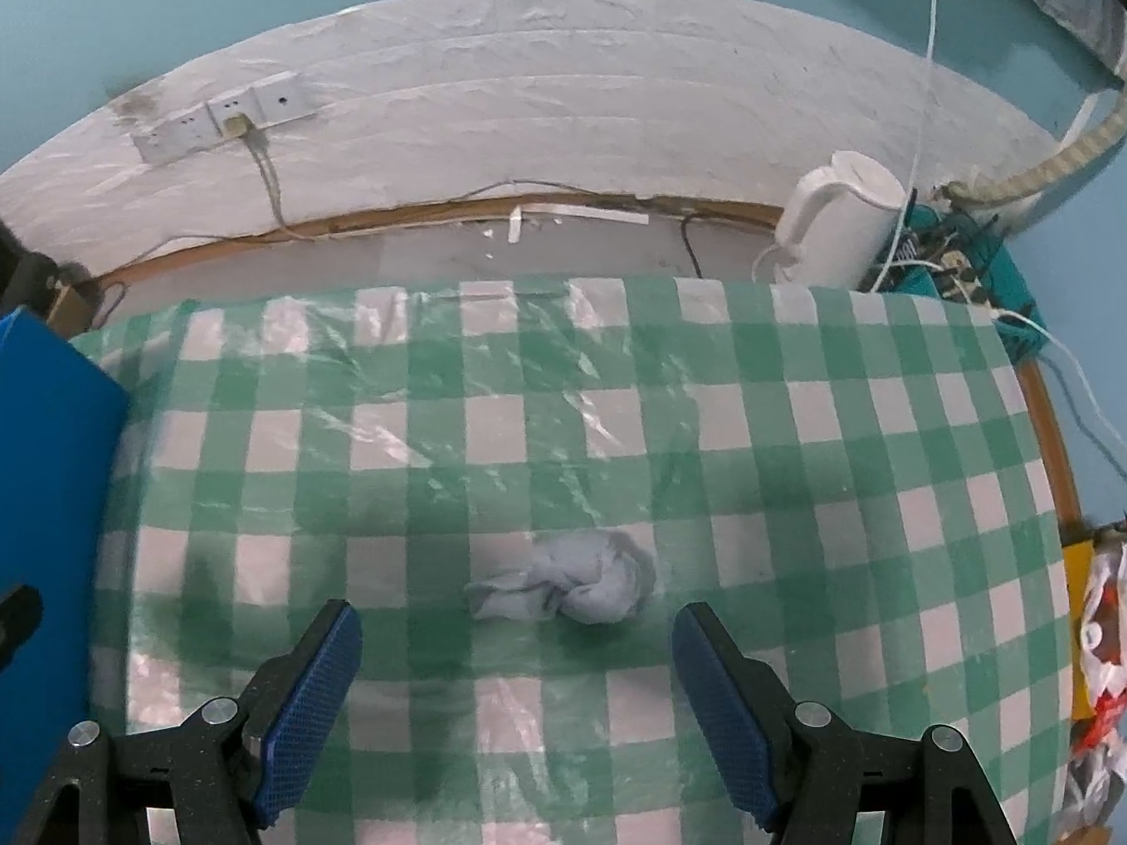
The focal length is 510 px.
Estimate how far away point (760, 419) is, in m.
0.25
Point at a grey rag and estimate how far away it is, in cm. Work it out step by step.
Location: (590, 576)
Endpoints: (559, 534), (559, 612)
Size in pixels = 612 − 534 = 78 px
Real size ≈ 3.3 cm
Depth = focal length × real size ÷ size in pixels = 510 × 3.3 ÷ 78 = 21.6 cm
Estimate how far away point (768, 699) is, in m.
0.08
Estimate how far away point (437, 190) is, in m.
0.74
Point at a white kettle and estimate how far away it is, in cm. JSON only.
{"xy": [839, 216], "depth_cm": 51.5}
